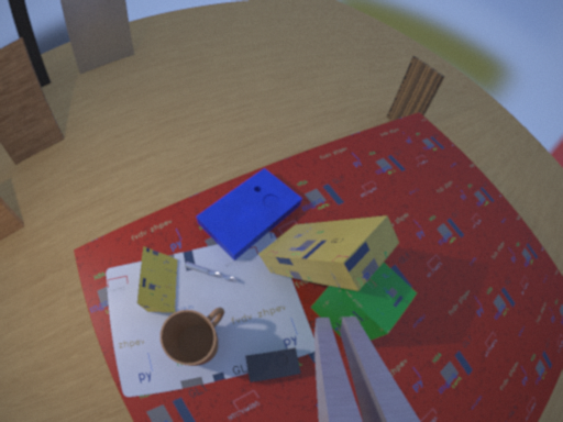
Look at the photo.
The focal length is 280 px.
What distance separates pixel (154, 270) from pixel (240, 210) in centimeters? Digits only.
21
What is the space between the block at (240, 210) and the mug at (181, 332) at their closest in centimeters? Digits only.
11
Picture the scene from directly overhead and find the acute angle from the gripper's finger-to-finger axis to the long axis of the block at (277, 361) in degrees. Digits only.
11
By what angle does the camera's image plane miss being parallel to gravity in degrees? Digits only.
56
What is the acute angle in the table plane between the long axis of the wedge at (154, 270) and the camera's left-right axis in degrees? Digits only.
84
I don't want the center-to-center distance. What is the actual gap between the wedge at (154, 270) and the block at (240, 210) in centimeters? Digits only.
8
